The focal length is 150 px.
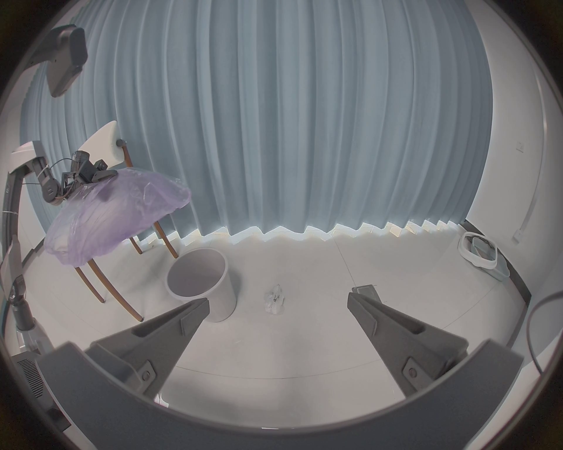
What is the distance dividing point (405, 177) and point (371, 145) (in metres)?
0.30

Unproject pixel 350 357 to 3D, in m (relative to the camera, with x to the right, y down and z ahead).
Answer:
(0.242, 0.450, 0.392)

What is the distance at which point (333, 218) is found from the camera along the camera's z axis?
891mm

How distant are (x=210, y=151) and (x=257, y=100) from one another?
313 millimetres

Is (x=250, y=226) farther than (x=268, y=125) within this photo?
Yes

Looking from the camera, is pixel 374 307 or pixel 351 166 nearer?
pixel 374 307

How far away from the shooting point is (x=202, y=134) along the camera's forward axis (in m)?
0.67

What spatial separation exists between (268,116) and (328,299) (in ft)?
2.81

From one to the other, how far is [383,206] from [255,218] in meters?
0.81

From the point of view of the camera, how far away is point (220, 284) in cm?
43.1

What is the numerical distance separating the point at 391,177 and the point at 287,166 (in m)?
0.60

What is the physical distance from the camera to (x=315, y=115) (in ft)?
1.92

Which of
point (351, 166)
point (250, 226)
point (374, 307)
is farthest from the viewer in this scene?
point (250, 226)

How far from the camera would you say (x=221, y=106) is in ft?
1.83

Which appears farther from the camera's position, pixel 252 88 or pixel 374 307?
pixel 252 88

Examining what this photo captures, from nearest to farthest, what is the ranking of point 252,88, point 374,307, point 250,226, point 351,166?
1. point 374,307
2. point 252,88
3. point 351,166
4. point 250,226

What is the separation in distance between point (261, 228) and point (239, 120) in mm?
615

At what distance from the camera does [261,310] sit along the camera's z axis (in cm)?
57.4

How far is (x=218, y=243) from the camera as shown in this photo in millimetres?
927

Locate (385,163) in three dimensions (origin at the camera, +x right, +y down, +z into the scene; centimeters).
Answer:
(57.1, -34.4, 68.9)

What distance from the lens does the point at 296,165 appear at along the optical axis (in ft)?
2.35

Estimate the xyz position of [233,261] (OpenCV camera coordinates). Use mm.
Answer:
(-256, 190, 801)

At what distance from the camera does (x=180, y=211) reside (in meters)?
0.85
